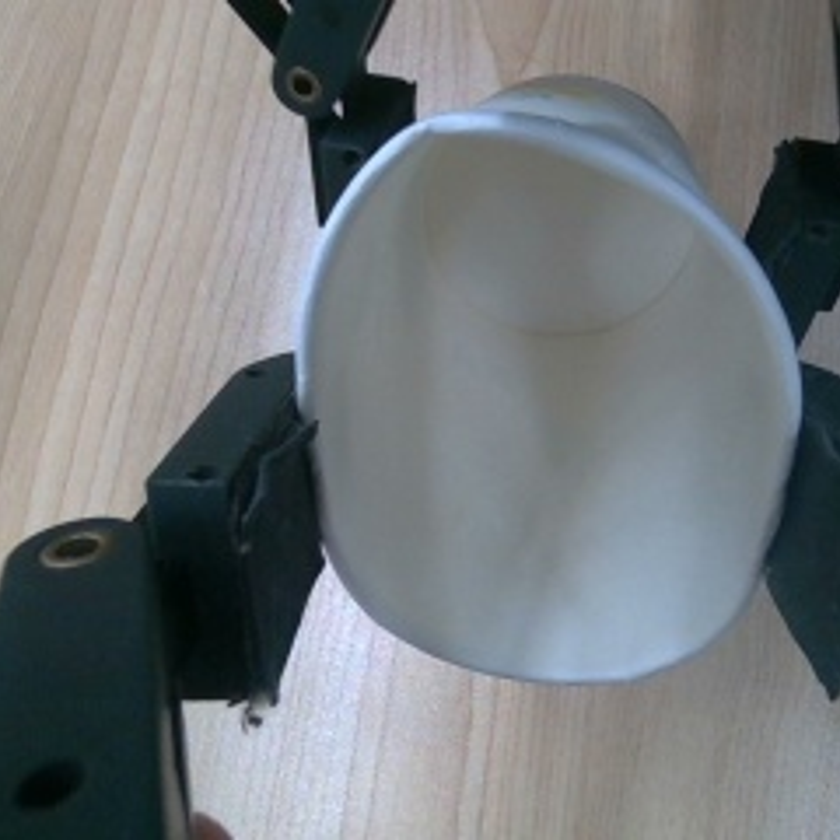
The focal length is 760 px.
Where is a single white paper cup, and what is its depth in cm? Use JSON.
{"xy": [547, 421], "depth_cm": 13.2}
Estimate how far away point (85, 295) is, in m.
0.206
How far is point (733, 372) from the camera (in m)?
0.098
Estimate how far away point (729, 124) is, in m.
0.190
